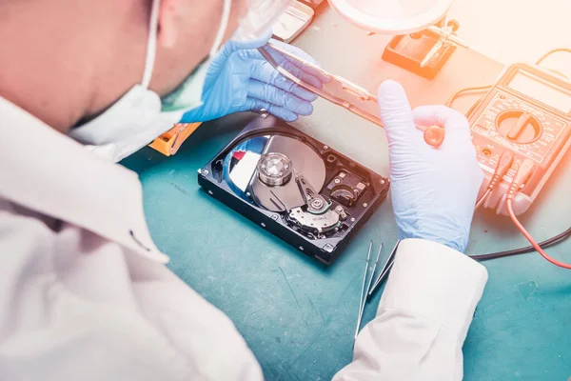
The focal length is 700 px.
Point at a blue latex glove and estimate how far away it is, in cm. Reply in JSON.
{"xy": [430, 170], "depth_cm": 64.3}
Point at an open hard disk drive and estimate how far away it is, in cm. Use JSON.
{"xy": [293, 187], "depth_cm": 65.9}
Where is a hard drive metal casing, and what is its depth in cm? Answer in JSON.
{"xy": [280, 220], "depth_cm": 63.2}
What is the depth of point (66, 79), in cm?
41.4
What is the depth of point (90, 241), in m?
0.445
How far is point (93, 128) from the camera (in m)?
0.451
